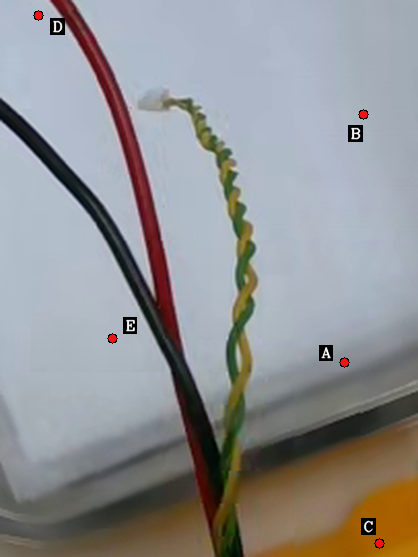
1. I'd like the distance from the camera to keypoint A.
Relative to the camera, keypoint A sits at a depth of 27.3 centimeters.
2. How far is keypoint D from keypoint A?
The 3D distance between keypoint D and keypoint A comes to 15.0 centimeters.
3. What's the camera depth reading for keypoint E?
The image puts keypoint E at a depth of 28.0 centimeters.
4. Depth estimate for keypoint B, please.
The camera sees keypoint B at a depth of 26.9 centimeters.
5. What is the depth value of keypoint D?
The distance from the camera to keypoint D is 27.0 centimeters.
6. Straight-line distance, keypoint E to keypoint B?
As the crow flies, keypoint E to keypoint B is 11.2 centimeters.
